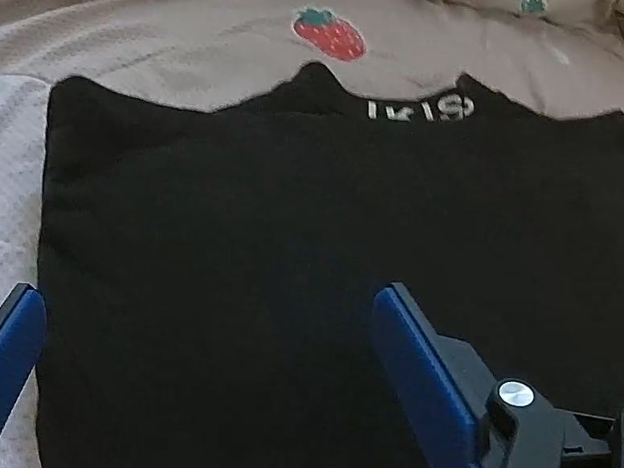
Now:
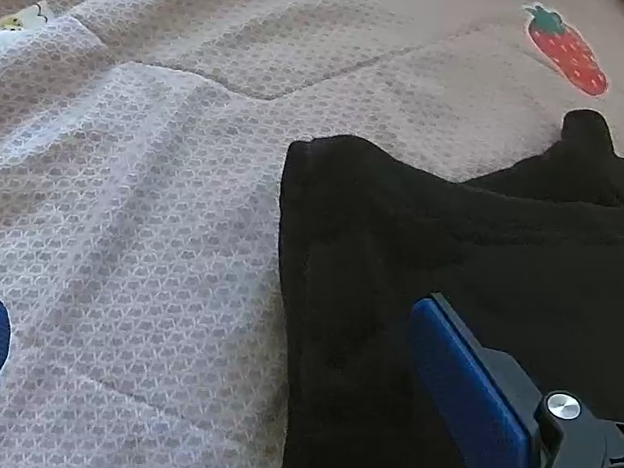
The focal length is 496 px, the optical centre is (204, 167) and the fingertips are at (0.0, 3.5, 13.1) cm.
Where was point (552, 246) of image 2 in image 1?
[255, 142]
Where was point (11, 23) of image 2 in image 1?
out of view
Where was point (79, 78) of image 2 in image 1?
out of view
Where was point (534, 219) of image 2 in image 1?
[234, 124]
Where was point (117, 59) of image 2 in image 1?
out of view
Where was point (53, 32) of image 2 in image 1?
out of view
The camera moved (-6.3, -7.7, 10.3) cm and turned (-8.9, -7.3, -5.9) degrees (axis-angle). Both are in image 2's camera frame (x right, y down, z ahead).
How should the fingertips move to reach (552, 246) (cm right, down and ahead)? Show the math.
Same point in image 1: (255, 142)
Lens distortion: too large to triangulate
Estimated depth: about 14.6 cm
Right of the camera: about 12.6 cm
Down from the camera: about 2.9 cm
Offset = (right, down, depth) - fingertips = (12.6, 2.9, 14.6) - (0.0, 3.5, 13.1) = (12.6, -0.6, 1.5) cm
Is that point where the fingertips would close? no
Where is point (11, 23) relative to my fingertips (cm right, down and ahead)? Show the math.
Same point in image 1: out of view, so can't triangulate
Estimated depth: about 19.5 cm
Right of the camera: about -8.3 cm
Down from the camera: about -6.1 cm
Offset = (right, down, depth) - fingertips = (-8.3, -6.1, 19.5) - (0.0, 3.5, 13.1) = (-8.3, -9.6, 6.4) cm
Is that point where the fingertips would close? no
